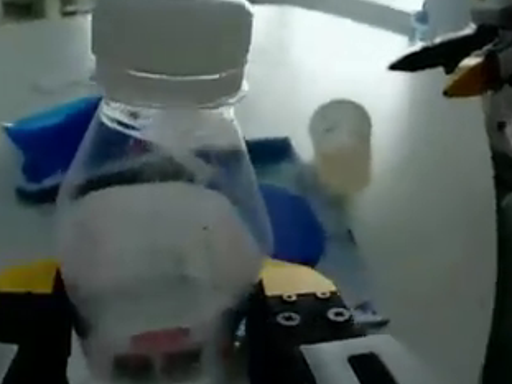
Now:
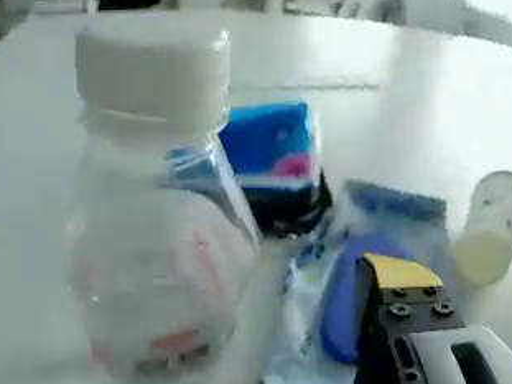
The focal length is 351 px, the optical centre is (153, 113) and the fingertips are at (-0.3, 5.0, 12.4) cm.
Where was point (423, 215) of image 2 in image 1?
[275, 154]
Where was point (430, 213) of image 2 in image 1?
[280, 151]
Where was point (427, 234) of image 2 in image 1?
[285, 169]
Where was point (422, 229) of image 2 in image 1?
[280, 167]
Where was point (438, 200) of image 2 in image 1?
[281, 138]
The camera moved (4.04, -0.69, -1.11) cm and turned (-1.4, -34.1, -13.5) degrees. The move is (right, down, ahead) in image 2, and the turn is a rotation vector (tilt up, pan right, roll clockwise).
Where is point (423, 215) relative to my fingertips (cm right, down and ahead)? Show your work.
In image 1: (275, 154)
Lens distortion: too large to triangulate
Depth by eye ≈ 21.5 cm
Right of the camera ≈ 22.2 cm
Down from the camera ≈ 8.3 cm
Offset = (right, down, depth) − fingertips = (22.2, 8.3, 21.5) − (-0.3, 5.0, 12.4) = (22.5, 3.3, 9.1) cm
Between the fingers? no
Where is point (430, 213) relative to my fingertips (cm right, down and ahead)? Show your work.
In image 1: (280, 151)
Lens distortion: too large to triangulate
Depth by eye ≈ 21.3 cm
Right of the camera ≈ 22.8 cm
Down from the camera ≈ 8.2 cm
Offset = (right, down, depth) − fingertips = (22.8, 8.2, 21.3) − (-0.3, 5.0, 12.4) = (23.1, 3.2, 8.9) cm
Between the fingers? no
